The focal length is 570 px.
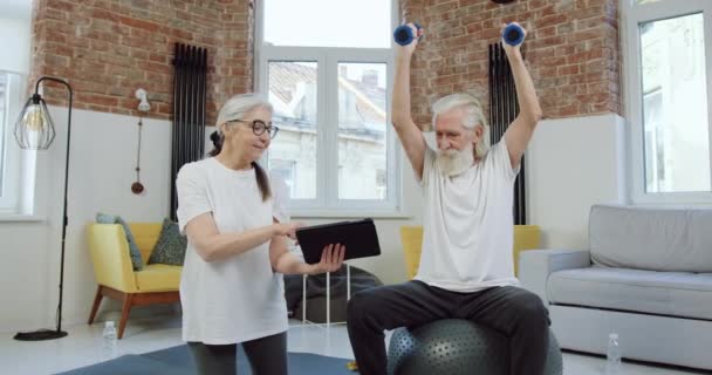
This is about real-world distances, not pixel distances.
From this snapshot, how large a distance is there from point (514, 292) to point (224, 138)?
94 centimetres

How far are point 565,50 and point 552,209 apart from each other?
1.21 meters

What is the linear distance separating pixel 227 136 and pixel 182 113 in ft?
11.1

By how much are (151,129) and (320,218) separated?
5.11 ft

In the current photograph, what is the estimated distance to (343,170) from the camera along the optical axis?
16.8ft

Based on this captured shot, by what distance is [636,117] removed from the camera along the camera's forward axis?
436 centimetres

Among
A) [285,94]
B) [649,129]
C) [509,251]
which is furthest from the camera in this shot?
[285,94]

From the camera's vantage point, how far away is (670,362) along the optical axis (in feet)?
9.57

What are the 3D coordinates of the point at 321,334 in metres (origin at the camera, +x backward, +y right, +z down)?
(-3.82, -0.23, 0.98)

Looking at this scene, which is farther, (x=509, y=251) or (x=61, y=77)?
(x=61, y=77)

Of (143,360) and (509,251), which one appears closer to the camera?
(509,251)

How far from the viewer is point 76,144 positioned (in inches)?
165

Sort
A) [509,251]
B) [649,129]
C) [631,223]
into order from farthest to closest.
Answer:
[649,129], [631,223], [509,251]

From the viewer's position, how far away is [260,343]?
57.6 inches

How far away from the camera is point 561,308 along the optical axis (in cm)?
331

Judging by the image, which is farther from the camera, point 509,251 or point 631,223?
point 631,223

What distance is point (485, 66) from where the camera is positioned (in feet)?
15.6

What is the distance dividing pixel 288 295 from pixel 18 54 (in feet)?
8.80

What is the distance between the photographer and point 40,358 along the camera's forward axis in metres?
3.18

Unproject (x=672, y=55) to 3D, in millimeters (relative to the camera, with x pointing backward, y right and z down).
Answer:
(-4312, 2378, -989)

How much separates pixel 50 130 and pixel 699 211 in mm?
4321

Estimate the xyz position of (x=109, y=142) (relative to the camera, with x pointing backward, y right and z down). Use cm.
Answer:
(-438, -188, -34)

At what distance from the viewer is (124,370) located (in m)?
2.82
